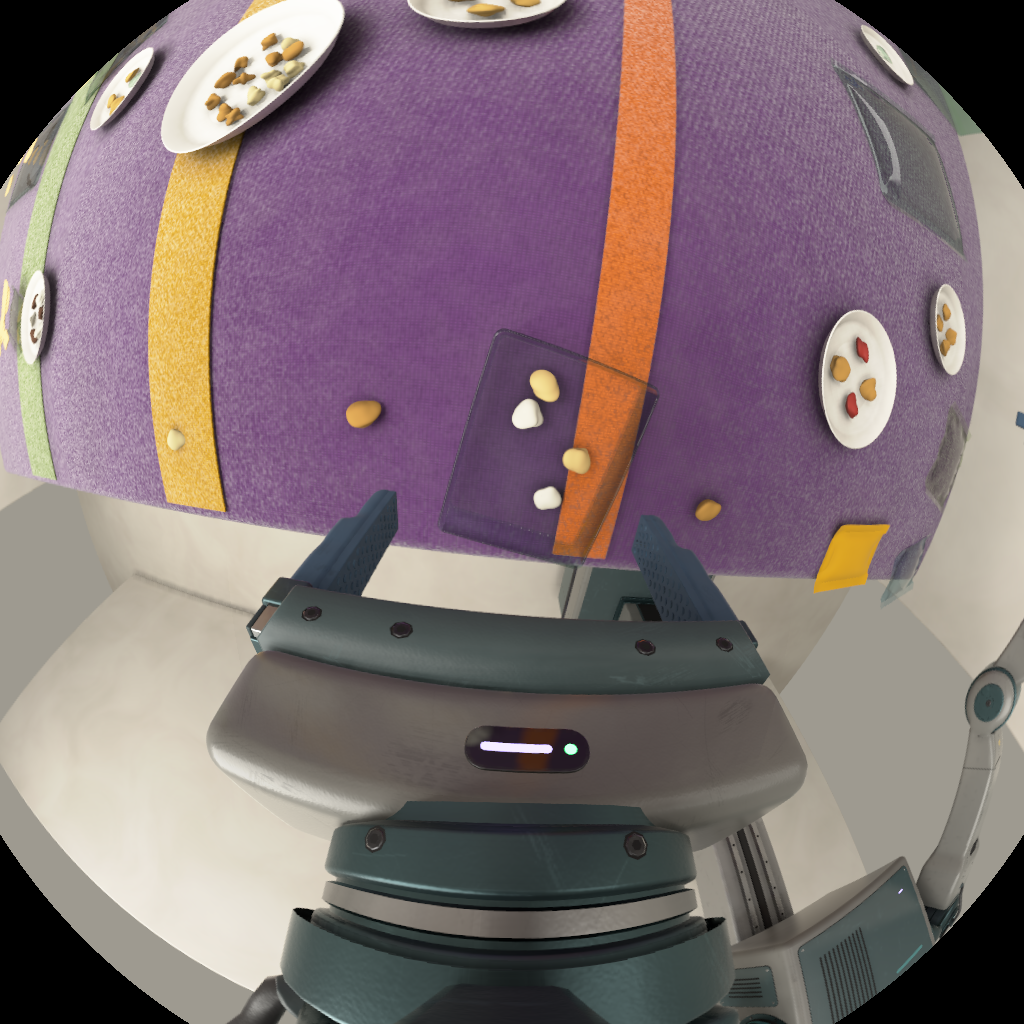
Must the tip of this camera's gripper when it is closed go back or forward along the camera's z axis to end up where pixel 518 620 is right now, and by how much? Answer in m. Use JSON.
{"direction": "back", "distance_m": 0.089}

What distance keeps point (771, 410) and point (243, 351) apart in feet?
1.87

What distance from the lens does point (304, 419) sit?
0.32m

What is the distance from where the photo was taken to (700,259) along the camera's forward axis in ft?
0.84

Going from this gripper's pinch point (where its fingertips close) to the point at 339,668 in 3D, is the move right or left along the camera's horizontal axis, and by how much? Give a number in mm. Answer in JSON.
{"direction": "left", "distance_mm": 35}

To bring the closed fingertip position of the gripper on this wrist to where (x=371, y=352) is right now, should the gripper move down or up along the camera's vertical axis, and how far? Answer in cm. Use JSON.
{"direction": "up", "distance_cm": 15.1}

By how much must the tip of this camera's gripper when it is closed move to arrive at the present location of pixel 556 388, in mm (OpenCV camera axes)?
(36, -111, 137)

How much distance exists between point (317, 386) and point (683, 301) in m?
0.36

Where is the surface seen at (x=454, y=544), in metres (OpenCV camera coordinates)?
(-0.061, 0.035, 0.384)

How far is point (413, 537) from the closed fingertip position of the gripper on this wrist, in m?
0.24

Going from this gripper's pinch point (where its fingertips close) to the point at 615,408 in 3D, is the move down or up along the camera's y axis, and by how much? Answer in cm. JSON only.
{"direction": "up", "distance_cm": 10.0}

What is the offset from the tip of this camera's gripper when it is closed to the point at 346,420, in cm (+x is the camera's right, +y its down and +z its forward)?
(-16.5, -9.4, 16.0)

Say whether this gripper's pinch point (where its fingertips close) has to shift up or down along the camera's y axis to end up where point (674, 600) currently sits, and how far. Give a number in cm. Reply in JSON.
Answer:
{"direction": "down", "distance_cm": 2.7}

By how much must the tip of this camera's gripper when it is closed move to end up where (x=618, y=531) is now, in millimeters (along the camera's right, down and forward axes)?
(111, 16, 214)

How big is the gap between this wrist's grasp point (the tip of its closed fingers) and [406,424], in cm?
21.2

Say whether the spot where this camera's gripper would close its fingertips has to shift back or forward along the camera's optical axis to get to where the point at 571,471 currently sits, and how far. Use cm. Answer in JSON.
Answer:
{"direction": "forward", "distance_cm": 18.0}

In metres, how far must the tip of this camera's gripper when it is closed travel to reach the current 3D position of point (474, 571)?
1.16

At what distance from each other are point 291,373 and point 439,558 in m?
1.02

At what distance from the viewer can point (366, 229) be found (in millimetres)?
244

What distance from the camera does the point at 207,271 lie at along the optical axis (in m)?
0.23
